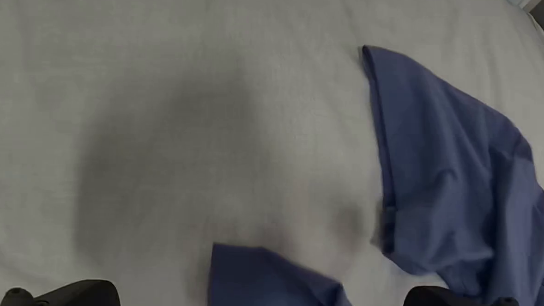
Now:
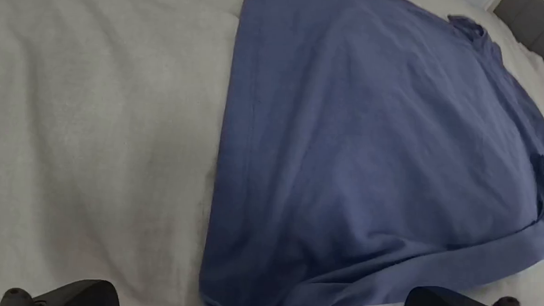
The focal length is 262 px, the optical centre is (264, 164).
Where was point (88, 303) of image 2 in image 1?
on the gripper
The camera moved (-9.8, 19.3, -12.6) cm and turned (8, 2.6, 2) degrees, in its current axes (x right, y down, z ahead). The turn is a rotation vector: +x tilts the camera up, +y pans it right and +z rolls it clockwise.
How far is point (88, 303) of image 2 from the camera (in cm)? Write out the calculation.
In image 1: it moves with the camera, so can't triangulate
Depth ≈ 6.2 cm
